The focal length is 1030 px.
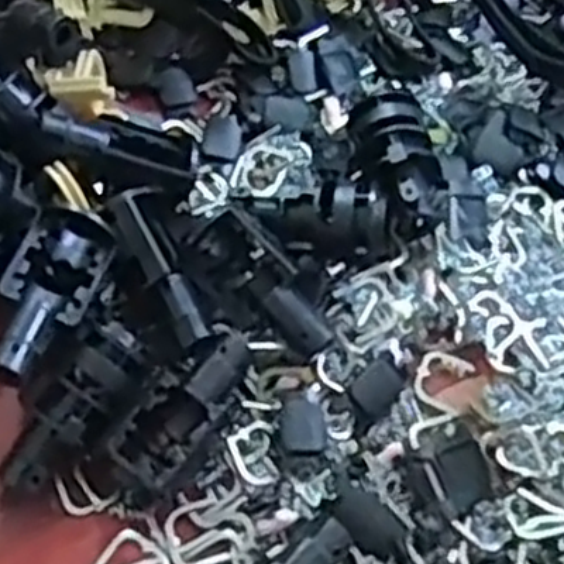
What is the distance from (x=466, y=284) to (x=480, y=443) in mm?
52

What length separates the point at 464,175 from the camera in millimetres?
363

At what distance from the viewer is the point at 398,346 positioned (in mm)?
330

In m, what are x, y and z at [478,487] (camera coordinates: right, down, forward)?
(0.058, 0.060, 0.316)

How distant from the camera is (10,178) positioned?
12.23 inches

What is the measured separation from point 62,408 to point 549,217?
17.7 cm

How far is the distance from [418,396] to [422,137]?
0.287ft

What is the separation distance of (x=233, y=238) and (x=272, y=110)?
0.215 ft

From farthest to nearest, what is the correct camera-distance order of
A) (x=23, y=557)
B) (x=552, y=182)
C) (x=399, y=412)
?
(x=552, y=182) → (x=399, y=412) → (x=23, y=557)

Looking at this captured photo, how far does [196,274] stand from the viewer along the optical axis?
0.320 meters

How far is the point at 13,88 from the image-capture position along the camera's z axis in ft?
1.094

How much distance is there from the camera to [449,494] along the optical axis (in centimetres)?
31.3

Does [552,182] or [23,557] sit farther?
[552,182]

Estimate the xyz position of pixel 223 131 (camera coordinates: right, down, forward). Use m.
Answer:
(-0.021, -0.054, 0.368)

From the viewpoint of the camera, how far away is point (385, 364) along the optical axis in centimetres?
32.3

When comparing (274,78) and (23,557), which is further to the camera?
(274,78)

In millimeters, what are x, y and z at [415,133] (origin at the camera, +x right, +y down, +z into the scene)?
(45, -51, 350)

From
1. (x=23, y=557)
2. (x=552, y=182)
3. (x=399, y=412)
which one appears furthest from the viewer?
(x=552, y=182)

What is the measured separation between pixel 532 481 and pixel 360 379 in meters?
0.059

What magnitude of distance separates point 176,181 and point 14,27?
0.073 m

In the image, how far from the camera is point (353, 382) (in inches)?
12.60

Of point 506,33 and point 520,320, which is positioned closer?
point 520,320

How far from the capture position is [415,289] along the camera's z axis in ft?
1.111
